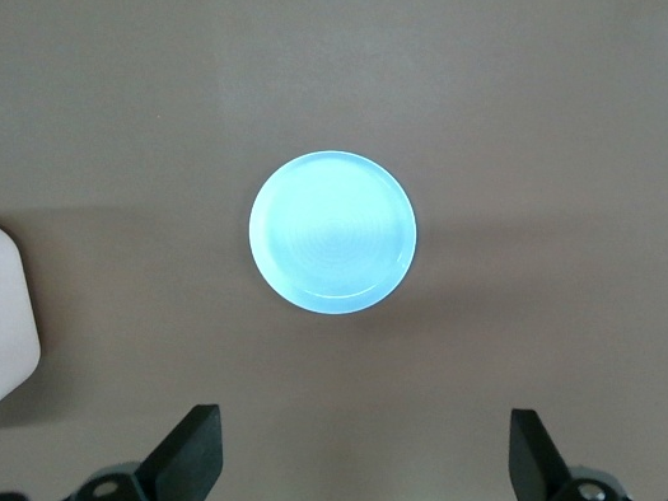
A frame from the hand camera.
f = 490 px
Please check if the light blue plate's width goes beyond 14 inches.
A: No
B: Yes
A
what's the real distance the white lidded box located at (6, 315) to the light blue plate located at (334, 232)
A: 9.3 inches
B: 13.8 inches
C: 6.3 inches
B
